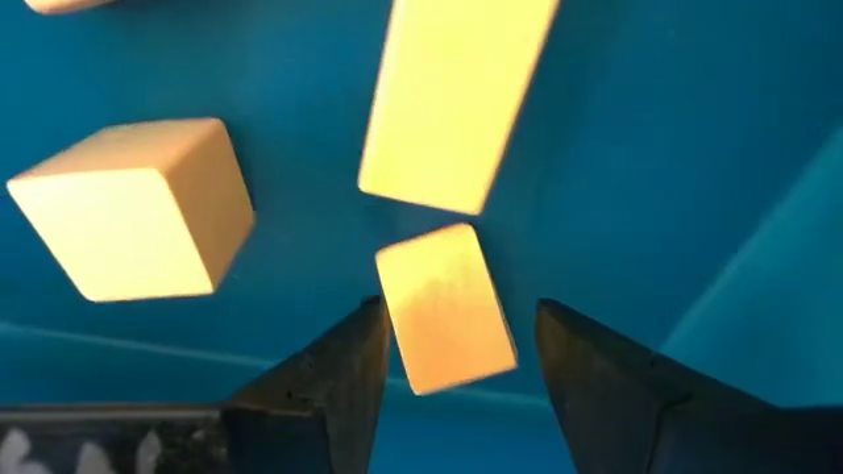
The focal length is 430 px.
For the next grasp on the tan block at pixel (x=136, y=206), shift left or shift right?
Left
Alignment to the orange bar block at pixel (x=464, y=44), two components please: lateral and vertical.
Left by 0.00 m, then up by 0.06 m
Which way should I jog the tool to line it up with the teal bin at pixel (x=660, y=221), left or right?
Right
Along the approach axis only, how far from the fingertips to the teal bin at pixel (x=660, y=221)?
0.03 m
